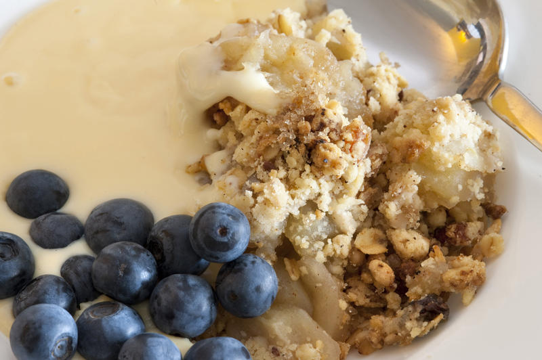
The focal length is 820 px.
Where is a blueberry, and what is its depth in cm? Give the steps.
Pixel: (118, 223)
Edge pixels: (85, 231), (152, 216)
Apparent size = sqrt((152 - 85)^2 + (231 - 216)^2) = 69 px
Physical size ≈ 1.6 cm
Distance from the camera = focal length * physical size / apparent size = 820 * 1.6 / 69 = 19.0 cm
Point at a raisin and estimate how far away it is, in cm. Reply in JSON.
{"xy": [432, 307], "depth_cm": 18.2}
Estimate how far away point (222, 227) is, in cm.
17.8
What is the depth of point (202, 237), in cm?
17.8
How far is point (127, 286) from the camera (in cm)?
17.7
